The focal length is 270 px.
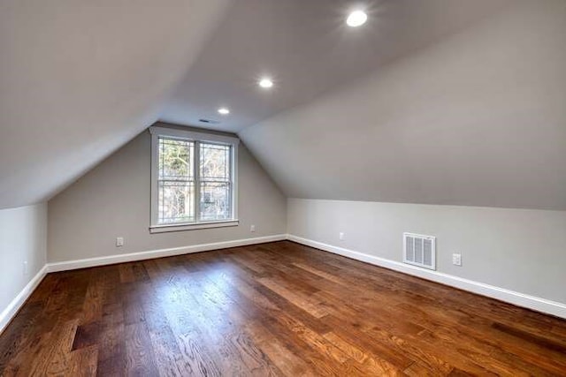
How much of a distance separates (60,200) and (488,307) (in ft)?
17.2

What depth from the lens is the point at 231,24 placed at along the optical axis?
69.7 inches

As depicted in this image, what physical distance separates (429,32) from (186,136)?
3.86 meters

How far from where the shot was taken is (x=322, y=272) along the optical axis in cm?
370

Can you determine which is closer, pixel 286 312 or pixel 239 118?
pixel 286 312

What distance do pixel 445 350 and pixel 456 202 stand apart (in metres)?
1.79

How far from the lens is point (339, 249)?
4648mm

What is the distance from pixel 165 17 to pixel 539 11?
1.98 metres

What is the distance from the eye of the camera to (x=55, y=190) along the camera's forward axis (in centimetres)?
314

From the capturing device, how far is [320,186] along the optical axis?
4.62 meters

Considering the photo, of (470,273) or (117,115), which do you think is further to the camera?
(470,273)

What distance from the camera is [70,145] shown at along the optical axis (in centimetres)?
192

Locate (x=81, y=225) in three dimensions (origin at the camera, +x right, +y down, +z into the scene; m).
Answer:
(-2.84, 0.52, 3.80)

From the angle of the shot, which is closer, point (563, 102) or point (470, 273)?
point (563, 102)

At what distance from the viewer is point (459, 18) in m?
1.65

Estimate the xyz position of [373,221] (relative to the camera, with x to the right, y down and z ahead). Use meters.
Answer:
(1.39, 0.50, 4.11)

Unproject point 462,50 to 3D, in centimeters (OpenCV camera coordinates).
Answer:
(124, -96, 187)

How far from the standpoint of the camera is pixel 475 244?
3.03m

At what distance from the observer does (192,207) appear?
4.79 meters

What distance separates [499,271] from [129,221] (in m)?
4.85

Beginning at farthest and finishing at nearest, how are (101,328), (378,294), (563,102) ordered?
(378,294) > (101,328) > (563,102)

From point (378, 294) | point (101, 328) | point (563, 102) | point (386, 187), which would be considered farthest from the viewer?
point (386, 187)

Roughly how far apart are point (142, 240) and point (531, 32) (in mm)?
4880
